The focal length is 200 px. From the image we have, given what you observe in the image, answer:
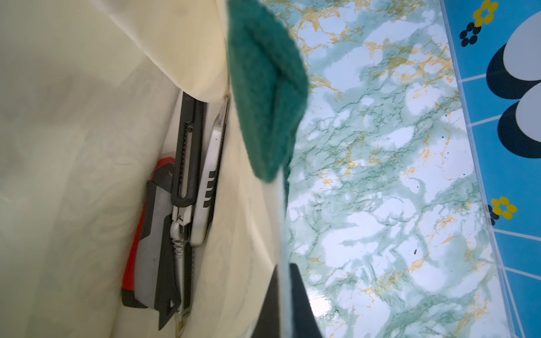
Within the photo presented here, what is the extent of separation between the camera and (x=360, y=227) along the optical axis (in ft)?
0.861

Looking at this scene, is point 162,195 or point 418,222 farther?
point 418,222

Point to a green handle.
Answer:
[268,91]

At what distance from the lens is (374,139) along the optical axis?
0.885 feet

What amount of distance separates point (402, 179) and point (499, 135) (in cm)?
19.6

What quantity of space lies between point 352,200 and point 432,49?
0.824ft

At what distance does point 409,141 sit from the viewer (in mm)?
274

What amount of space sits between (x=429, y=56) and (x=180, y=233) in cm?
40.3

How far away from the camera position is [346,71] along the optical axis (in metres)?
0.271

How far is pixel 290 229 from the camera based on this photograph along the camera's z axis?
25.5cm

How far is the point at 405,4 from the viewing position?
285 mm

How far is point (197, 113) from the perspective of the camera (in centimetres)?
20.0

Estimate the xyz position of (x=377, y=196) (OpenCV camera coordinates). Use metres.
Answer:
(0.148, 0.035, 0.266)

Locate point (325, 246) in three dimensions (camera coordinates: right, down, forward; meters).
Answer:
(0.073, 0.094, 0.258)

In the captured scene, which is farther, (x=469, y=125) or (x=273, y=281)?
(x=469, y=125)

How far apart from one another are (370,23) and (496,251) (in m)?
0.414

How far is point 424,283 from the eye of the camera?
0.267 m

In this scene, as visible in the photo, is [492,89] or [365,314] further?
[492,89]
